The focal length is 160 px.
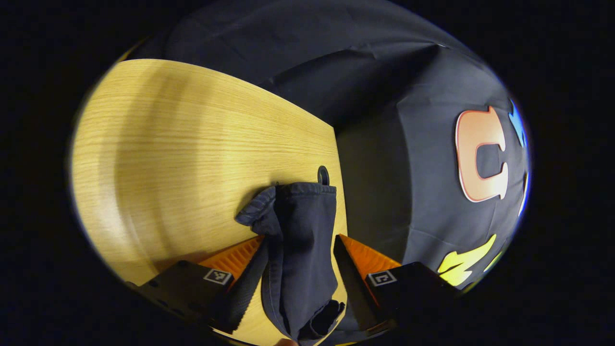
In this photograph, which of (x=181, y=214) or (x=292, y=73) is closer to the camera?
(x=181, y=214)

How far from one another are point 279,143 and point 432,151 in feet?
1.065

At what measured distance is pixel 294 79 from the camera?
37.2cm

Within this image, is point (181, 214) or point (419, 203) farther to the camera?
point (419, 203)

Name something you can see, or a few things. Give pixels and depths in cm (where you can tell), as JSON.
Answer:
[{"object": "table", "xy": [192, 144], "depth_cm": 9.1}, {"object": "small dark ring", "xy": [323, 175]}, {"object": "jeans", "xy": [300, 240]}]

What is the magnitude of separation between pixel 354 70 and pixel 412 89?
164 millimetres

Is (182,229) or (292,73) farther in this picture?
(292,73)

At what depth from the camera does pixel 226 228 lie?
0.107 metres

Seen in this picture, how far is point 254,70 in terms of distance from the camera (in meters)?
0.334

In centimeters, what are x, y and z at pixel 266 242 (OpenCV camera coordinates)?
(-3.5, 6.9, 12.3)

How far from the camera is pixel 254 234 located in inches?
4.99

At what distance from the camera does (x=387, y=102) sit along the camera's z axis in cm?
28.9

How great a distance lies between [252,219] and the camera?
0.392 feet

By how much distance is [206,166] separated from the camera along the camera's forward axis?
0.101 metres

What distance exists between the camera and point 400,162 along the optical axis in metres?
0.297

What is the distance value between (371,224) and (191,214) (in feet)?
1.267

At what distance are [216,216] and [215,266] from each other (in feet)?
0.150

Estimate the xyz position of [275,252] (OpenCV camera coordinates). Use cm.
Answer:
(-2.9, 8.4, 12.8)
